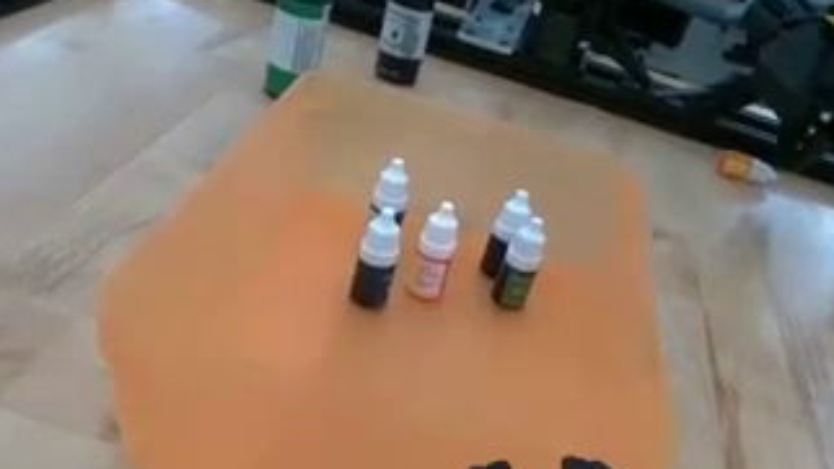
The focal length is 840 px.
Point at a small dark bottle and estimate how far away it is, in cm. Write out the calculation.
Position in the image: (379, 247)
Edge pixels: (366, 305), (390, 207)
Apparent size = √((390 − 366)² + (305 − 207)²) = 101 px
Real size ≈ 4.7 cm
Distance = focal length × real size ÷ apparent size = 840 × 4.7 ÷ 101 = 39.1 cm
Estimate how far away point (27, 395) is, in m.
0.30
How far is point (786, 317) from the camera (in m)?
0.51
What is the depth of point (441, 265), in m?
0.41
